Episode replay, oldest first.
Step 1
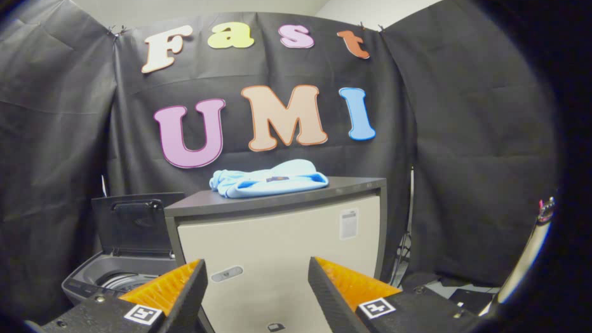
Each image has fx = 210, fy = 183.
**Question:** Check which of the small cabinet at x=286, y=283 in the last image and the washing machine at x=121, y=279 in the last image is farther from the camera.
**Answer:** the washing machine

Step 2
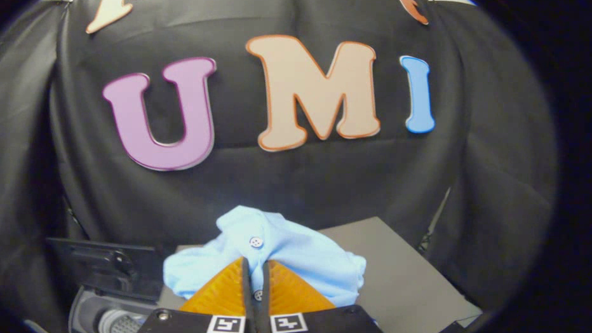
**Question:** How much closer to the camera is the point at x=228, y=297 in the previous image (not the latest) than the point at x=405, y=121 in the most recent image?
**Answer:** 12.5 inches

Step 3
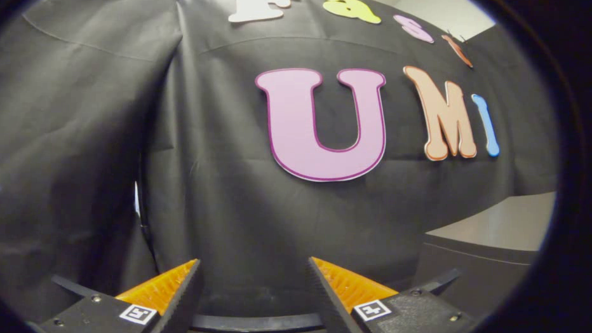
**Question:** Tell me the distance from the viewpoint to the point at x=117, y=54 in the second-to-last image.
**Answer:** 12.0 inches

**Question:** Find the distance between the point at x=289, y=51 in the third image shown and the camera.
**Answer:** 15.9 inches

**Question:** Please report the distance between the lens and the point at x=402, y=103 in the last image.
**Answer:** 16.0 inches

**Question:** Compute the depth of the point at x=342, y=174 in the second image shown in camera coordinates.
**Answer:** 22.9 inches

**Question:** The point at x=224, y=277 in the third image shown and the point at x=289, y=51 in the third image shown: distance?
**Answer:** 21.9 inches

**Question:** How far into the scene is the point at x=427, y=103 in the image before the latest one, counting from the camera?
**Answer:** 23.7 inches

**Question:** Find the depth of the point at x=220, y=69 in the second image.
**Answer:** 15.9 inches

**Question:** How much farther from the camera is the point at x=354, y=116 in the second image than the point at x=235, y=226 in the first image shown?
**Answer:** 9.5 inches

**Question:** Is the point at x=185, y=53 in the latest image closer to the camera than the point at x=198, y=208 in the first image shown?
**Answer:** no

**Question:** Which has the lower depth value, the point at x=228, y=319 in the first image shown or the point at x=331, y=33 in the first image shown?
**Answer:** the point at x=228, y=319 in the first image shown

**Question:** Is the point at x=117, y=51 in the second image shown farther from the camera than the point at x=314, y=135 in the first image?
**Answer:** no

